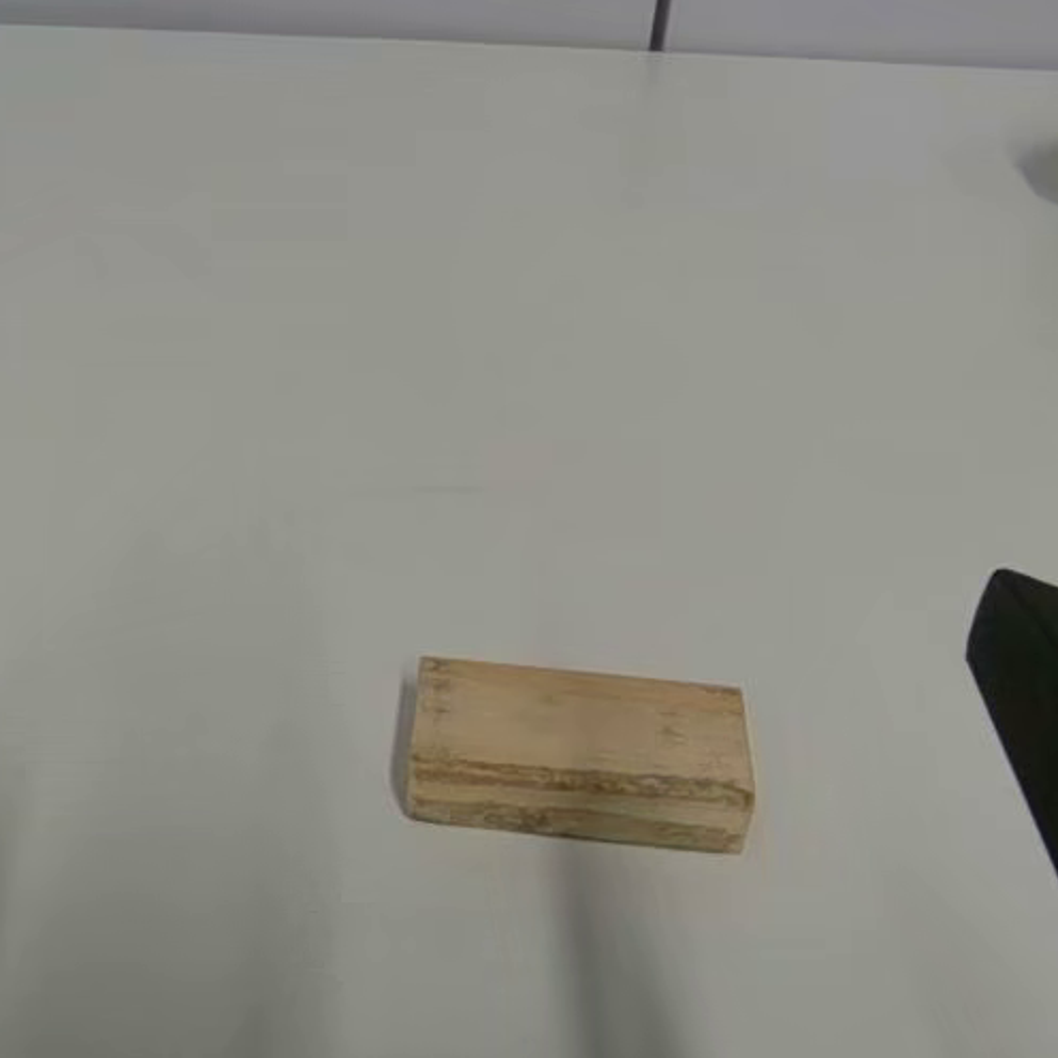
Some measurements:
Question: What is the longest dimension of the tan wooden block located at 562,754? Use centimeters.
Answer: Somewhere around 6.0 centimeters.

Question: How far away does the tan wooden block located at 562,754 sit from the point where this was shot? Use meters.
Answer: The depth is 0.241 meters.

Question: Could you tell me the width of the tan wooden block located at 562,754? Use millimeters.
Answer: Probably around 31 millimeters.

